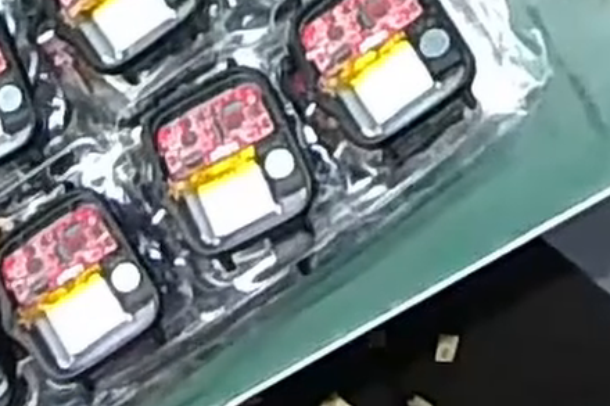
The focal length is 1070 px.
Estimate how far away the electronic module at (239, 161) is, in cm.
27.4
